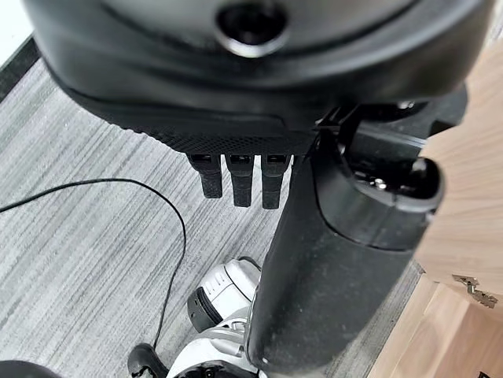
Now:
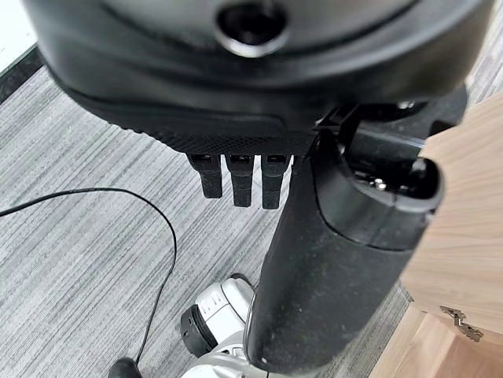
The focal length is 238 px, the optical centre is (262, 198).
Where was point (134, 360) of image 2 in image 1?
[151, 345]
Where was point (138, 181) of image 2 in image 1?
[138, 173]
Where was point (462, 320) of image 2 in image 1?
[475, 287]
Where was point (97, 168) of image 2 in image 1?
[97, 163]
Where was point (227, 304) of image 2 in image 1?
[231, 284]
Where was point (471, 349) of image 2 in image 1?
[487, 316]
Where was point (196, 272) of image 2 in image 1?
[204, 258]
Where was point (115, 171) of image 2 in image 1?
[115, 164]
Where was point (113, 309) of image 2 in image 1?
[127, 299]
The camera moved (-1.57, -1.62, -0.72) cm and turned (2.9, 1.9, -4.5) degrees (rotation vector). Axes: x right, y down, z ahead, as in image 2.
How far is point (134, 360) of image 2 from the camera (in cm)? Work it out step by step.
Match in image 1: (151, 345)
Lens distortion: small
Without the rotation = (151, 345) rotated by (-2.9, -1.9, 4.5) degrees = (125, 355)
Disparity in x = 125 - 134 = -9 px, too small to triangulate
Estimated depth ≈ 55.5 cm
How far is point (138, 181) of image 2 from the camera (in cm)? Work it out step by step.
Match in image 1: (138, 173)
Lens distortion: small
Without the rotation = (138, 173) rotated by (-2.9, -1.9, 4.5) degrees = (130, 175)
Disparity in x = 130 - 138 = -8 px, too small to triangulate
Estimated depth ≈ 60.8 cm
